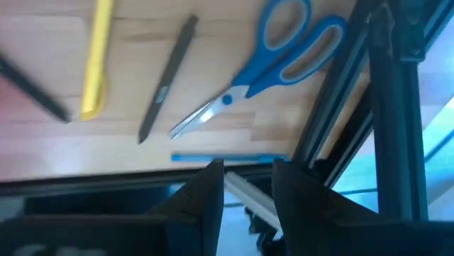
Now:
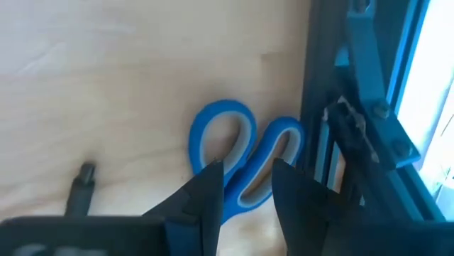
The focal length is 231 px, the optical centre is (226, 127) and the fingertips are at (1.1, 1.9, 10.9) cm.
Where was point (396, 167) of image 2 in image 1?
[401, 61]
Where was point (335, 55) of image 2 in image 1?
out of view
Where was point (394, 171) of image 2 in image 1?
[398, 63]
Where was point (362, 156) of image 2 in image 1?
[382, 50]
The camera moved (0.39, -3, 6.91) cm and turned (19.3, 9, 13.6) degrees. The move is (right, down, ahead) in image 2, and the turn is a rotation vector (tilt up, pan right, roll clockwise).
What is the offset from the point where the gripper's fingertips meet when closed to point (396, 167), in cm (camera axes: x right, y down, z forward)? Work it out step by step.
Same point in image 1: (401, 61)
Lens distortion: small
Corrected for the turn = (401, 61) rotated by (-19.3, -9, -13.6) degrees = (333, 113)
Disparity in x = 333 - 396 = -63 px
Pixels from centre = 333 - 226 = 107 px
Depth = (focal length * move right - pixels from centre * move ahead) / disparity = (231 * 0.39 - 107 * 6.91) / (-63) = (90.09 - 739.37) / (-63) = -649.28 / (-63) = 10.3 cm
Right of the camera = (x - centre x) * depth / focal length = (396 - 226) * 10.3 / 231 = 7.6 cm
Down from the camera = (y - centre y) * depth / focal length = (167 - 127) * 10.3 / 231 = 1.8 cm
From the fingertips = (right, down, depth) - fingertips = (7.6, 1.8, 10.3) - (1.1, 1.9, 10.9) = (6.5, -0.1, -0.6) cm
If I closed now, would that point be between the fingertips? no
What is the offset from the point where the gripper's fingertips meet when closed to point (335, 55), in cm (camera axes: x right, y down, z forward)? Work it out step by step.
Same point in image 1: out of view, so can't triangulate
Depth ≈ 12.8 cm
Right of the camera = (x - centre x) * depth / focal length = (335 - 226) * 12.8 / 231 = 6.0 cm
Down from the camera = (y - centre y) * depth / focal length = (55 - 127) * 12.8 / 231 = -4.0 cm
From the fingertips = (right, down, depth) - fingertips = (6.0, -4.0, 12.8) - (1.1, 1.9, 10.9) = (4.9, -5.9, 1.9) cm
If I closed now, would that point be between the fingertips? no
